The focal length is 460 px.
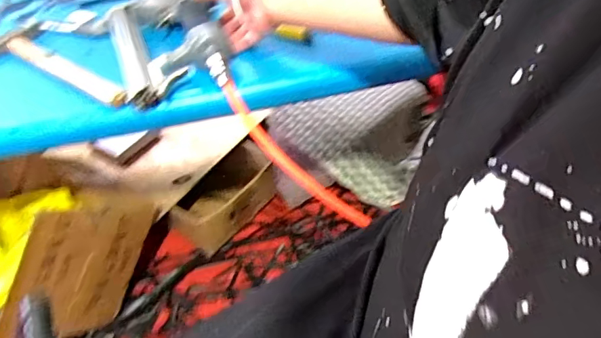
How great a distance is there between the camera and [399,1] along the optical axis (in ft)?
1.374

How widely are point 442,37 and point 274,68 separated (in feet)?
0.852

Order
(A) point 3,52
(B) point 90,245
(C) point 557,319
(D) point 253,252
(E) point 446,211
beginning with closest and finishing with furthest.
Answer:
(C) point 557,319 < (E) point 446,211 < (A) point 3,52 < (B) point 90,245 < (D) point 253,252

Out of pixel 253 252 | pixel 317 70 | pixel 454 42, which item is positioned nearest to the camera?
pixel 454 42

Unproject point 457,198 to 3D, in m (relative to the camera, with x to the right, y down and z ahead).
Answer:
(0.064, 0.012, 0.190)

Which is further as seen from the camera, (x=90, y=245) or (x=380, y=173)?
(x=380, y=173)

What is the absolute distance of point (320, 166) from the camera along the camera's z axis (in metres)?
1.032

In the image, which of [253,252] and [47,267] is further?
[253,252]

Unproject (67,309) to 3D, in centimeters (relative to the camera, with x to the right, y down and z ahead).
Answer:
(-39.2, 23.6, 77.2)

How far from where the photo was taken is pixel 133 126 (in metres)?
0.567

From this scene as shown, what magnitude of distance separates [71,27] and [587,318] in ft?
2.491

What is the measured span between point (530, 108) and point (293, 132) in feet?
2.902

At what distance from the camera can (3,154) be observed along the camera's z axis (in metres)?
0.551

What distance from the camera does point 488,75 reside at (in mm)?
216

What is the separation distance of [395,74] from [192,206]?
0.624 meters

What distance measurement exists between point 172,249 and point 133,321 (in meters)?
0.168

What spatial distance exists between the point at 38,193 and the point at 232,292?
40.8 centimetres

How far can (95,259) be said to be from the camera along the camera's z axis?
2.576ft

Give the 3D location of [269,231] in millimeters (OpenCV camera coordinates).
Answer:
(-70, 139, 1023)

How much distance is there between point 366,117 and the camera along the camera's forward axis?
1068mm

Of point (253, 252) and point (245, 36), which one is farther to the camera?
point (253, 252)

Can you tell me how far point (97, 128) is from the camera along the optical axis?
557mm

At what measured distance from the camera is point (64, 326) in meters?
0.780
